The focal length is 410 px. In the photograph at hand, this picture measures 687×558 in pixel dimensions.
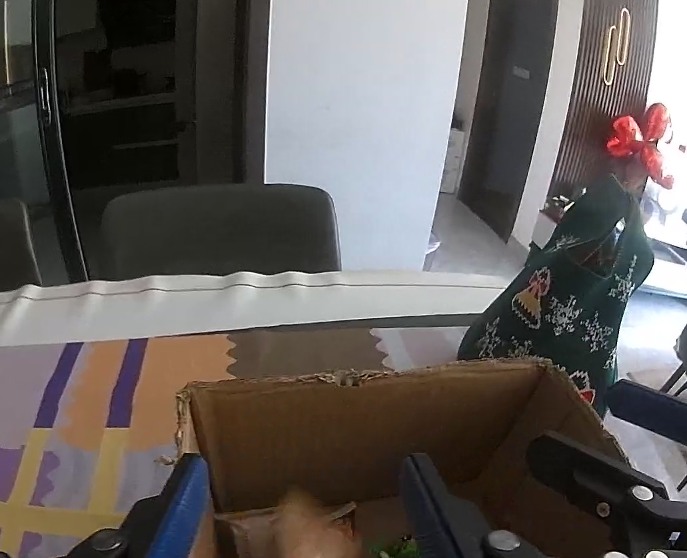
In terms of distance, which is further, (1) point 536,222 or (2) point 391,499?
(1) point 536,222

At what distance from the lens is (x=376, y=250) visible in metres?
1.503

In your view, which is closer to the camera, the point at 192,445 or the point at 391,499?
the point at 192,445

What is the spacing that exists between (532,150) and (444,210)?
888 mm

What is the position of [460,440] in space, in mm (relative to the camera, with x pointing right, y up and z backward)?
(85, -111, -266)

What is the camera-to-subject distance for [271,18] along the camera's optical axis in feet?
3.310

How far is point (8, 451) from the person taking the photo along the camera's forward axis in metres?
0.268

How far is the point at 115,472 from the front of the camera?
0.281m

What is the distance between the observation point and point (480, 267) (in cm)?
239.3

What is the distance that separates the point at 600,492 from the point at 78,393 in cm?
44.1

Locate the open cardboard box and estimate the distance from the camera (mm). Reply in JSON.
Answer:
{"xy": [349, 411], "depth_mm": 220}

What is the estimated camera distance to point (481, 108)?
3.146 metres

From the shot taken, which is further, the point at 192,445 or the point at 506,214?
the point at 506,214

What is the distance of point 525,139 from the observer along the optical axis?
275.6cm

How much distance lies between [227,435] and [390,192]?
4.143 feet

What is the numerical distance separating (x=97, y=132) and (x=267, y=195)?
2.937 meters

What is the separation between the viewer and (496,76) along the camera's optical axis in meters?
3.003

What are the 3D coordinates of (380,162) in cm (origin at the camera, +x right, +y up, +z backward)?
(12.5, 38.9, -132.5)

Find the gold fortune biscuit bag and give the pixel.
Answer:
(316, 554)
